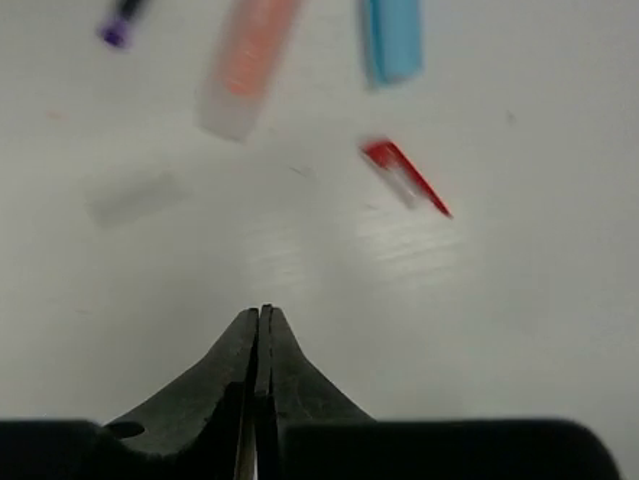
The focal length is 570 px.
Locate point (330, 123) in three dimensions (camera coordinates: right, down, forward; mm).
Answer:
(4, -50, 246)

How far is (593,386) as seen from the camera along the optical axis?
1.057ft

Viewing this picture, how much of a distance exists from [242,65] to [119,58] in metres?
0.049

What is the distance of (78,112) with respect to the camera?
0.228 m

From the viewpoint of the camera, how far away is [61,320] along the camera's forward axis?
0.856 feet

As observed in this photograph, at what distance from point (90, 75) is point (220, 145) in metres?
0.059

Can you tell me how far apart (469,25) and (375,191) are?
0.258 feet

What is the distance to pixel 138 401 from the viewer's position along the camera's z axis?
0.283 meters

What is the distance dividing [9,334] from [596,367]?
0.303 metres

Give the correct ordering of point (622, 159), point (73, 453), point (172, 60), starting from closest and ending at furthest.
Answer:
point (73, 453) → point (172, 60) → point (622, 159)

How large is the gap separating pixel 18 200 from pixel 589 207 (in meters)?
0.261

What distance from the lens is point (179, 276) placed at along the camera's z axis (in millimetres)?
262

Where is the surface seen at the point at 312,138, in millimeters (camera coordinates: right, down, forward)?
(-3, -44, 247)

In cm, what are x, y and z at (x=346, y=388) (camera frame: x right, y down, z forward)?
(1.4, 7.7, 29.9)

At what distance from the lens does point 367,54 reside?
0.777 ft

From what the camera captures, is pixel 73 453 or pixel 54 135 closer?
pixel 73 453

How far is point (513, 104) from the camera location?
0.255 m

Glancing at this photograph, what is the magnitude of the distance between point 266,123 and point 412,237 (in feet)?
0.286

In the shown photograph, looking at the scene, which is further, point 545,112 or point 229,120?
point 545,112

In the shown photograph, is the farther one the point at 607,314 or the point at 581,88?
the point at 607,314

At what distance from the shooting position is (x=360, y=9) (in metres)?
0.231

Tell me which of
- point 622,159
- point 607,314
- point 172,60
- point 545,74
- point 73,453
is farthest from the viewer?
point 607,314

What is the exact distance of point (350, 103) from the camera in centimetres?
24.4
